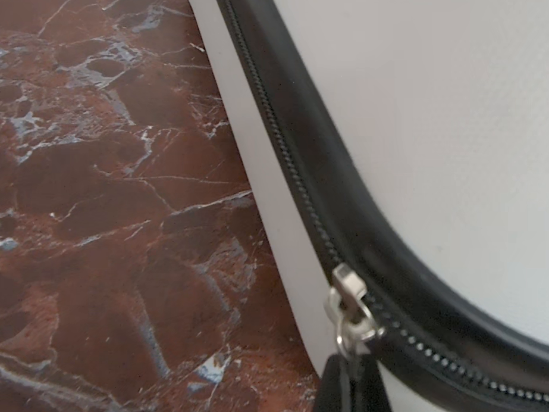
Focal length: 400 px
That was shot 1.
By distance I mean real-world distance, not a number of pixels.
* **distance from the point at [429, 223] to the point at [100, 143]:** 21 cm
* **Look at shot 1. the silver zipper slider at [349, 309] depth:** 9 cm
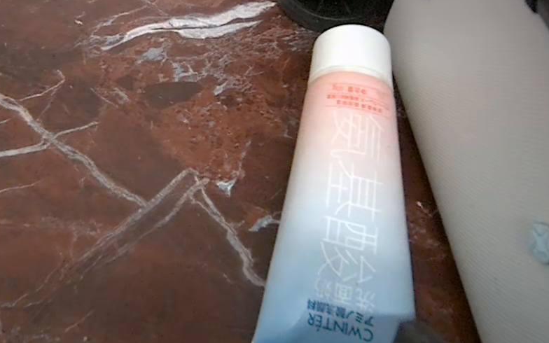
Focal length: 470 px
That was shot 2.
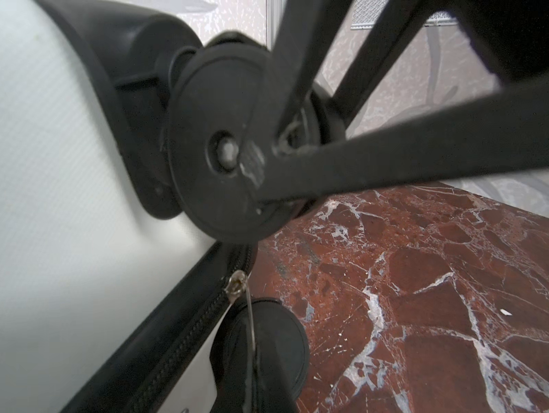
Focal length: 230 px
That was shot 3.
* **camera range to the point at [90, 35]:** 6 cm
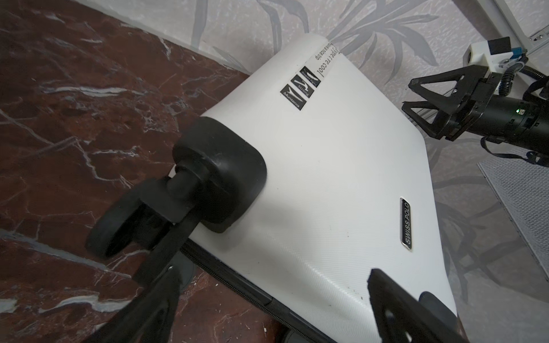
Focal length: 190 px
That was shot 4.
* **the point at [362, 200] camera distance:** 18 cm
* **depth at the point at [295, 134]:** 18 cm
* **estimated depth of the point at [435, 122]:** 36 cm
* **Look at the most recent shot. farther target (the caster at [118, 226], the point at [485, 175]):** the point at [485, 175]
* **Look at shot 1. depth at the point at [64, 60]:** 27 cm
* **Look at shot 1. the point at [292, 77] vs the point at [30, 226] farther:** the point at [30, 226]
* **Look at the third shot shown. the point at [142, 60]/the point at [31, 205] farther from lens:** the point at [142, 60]
